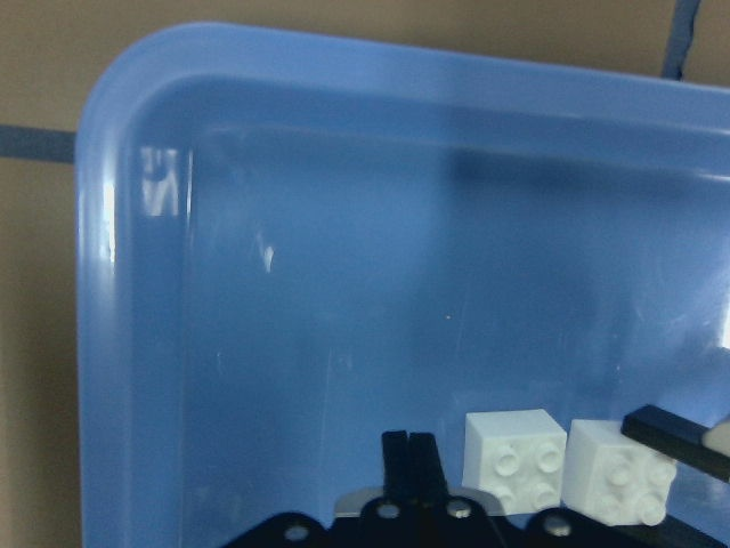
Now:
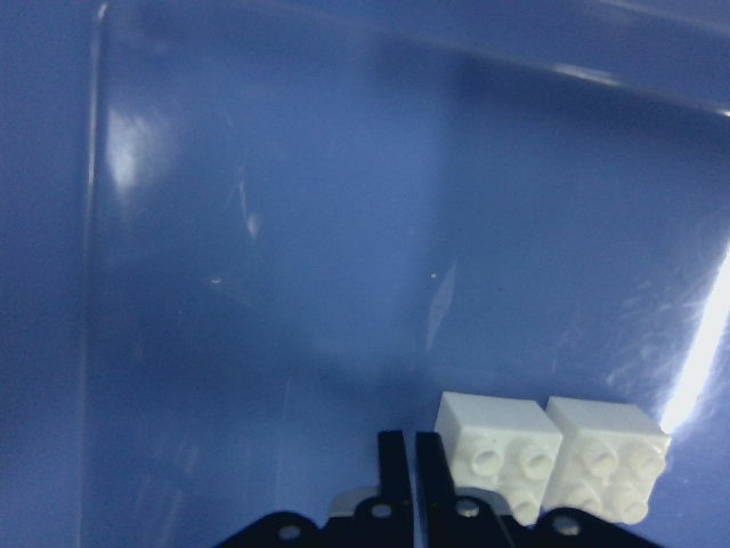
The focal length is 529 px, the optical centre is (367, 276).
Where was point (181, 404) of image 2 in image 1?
[255, 434]
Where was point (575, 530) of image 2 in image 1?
on the gripper
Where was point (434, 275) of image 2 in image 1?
[448, 317]
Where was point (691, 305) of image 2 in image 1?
[665, 324]
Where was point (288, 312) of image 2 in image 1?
[336, 353]
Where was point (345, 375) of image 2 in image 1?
[384, 401]
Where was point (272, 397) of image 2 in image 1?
[326, 424]
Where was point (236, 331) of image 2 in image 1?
[296, 371]
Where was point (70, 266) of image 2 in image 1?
[169, 329]
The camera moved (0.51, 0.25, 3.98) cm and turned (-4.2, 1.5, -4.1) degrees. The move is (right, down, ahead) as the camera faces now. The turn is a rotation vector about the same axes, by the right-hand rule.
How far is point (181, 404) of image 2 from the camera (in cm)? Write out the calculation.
Match in image 1: (255, 434)
Lens distortion: small
Corrected for the turn = (255, 434) rotated by (4.2, -1.5, 4.1) degrees = (233, 385)
Shift in x = 233 − 181 = 52 px
Pixels from centre = 233 − 367 = -134 px
Depth = (focal length × move right − pixels from centre × move ahead) / shift = (529 × 0.51 − (-134) × 3.98) / 52 = (269.79 − (-533.32)) / 52 = 803.11 / 52 = 15.4 cm
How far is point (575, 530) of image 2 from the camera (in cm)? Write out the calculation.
Match in image 1: it moves with the camera, so can't triangulate
Depth by eye ≈ 10.2 cm
